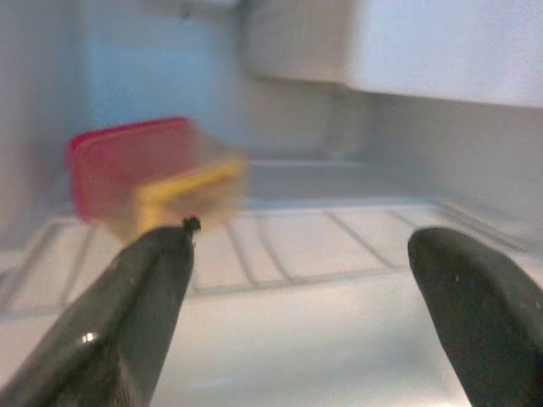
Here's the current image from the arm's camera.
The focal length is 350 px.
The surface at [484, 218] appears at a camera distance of 27 cm.
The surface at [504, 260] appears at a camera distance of 7 cm.
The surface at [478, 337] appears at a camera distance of 7 cm.
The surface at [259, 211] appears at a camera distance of 26 cm.
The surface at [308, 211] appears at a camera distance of 27 cm.
